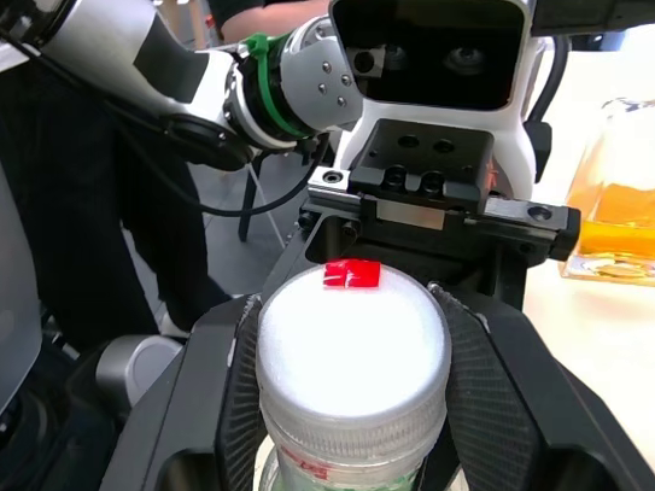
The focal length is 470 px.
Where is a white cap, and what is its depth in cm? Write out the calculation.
Location: (354, 362)
Edge pixels: (354, 288), (354, 485)
Apparent span = 485 - 288 = 197 px
Real span ≈ 3.5 cm
Depth = focal length × real span / apparent span = 470 × 3.5 / 197 = 8.4 cm
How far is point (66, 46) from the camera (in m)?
0.263
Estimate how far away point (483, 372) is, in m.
0.072
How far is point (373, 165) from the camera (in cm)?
12.8
